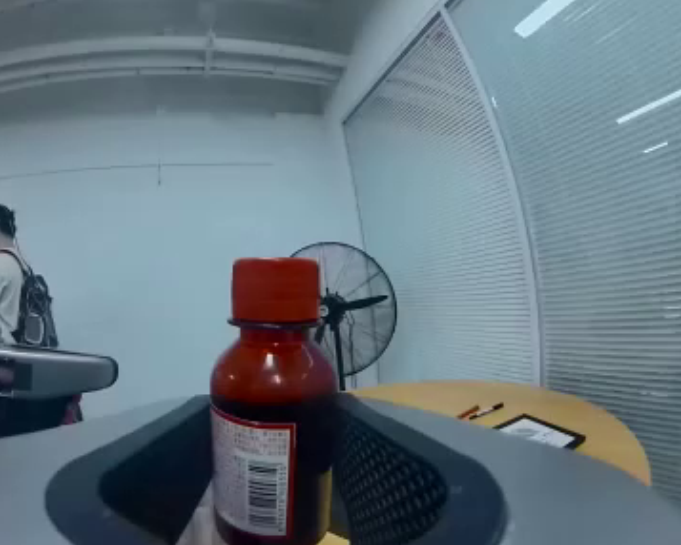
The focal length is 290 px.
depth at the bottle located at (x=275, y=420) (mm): 84
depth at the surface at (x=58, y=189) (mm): 1303
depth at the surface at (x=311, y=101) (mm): 2253
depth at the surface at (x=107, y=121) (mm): 1484
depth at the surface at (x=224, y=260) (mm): 1783
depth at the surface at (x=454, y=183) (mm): 1309
